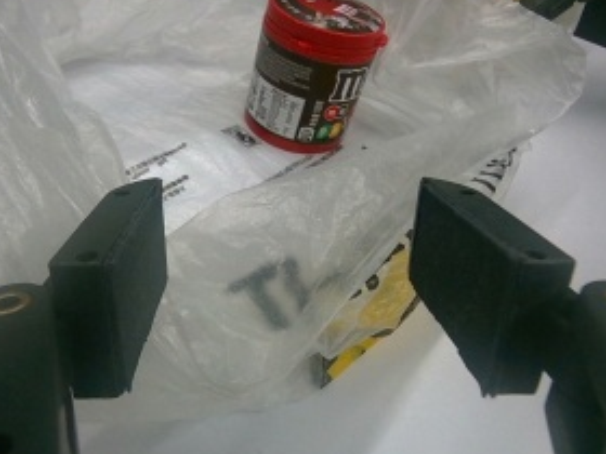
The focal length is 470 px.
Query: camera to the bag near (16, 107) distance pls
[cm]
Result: It's 9.5cm away.
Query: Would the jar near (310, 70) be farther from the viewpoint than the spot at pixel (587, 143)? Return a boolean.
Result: false
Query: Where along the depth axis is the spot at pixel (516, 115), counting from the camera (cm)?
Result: About 25.3cm.
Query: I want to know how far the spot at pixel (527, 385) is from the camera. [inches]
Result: 3.4in or so.
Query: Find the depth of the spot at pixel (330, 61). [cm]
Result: About 24.1cm from the camera.
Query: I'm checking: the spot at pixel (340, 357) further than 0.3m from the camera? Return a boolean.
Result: false
